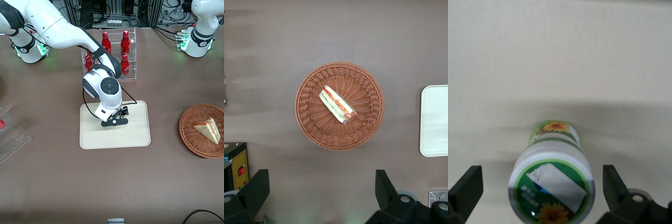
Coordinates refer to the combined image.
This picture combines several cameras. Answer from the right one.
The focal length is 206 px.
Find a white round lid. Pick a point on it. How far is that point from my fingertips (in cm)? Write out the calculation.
Where the fingertips would meet: at (543, 166), depth: about 15.5 cm
White round lid: at (551, 182), depth: about 12.4 cm
Ahead = object depth - fingertip depth = 12.4 - 15.5 = -3.1 cm
Right of the fingertips: about 0.6 cm
Down from the fingertips: about -0.1 cm
Total distance = sqrt(ahead^2 + right^2 + down^2) = sqrt((-3.1)^2 + 0.6^2 + (-0.1)^2) = 3.2 cm
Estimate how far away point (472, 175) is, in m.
0.12
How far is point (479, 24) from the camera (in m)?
0.19
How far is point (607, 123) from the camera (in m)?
0.20
